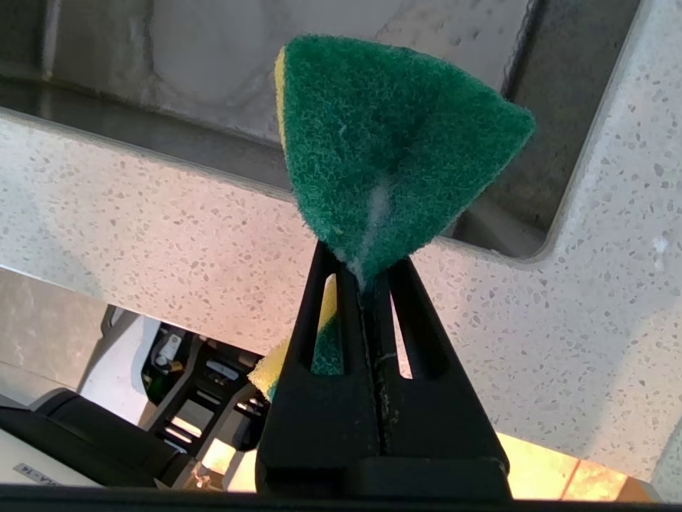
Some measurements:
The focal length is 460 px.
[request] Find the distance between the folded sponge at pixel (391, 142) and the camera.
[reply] roughly 10.2 centimetres
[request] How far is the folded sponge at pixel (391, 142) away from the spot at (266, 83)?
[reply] roughly 39.5 centimetres
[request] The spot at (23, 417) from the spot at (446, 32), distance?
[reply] roughly 51.2 centimetres
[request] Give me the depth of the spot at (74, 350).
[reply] roughly 133.6 centimetres
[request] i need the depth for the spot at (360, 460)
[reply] roughly 6.5 centimetres
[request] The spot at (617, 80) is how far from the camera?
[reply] roughly 23.6 centimetres
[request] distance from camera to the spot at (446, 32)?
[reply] roughly 42.8 centimetres
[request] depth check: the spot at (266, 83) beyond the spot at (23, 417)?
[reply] yes
